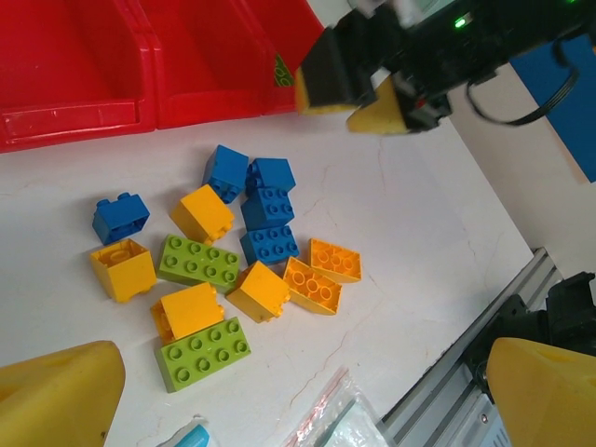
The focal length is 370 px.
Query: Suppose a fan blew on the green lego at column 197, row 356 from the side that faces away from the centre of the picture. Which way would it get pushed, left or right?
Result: Right.
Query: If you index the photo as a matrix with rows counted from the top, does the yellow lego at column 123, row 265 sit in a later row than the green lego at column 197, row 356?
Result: No.
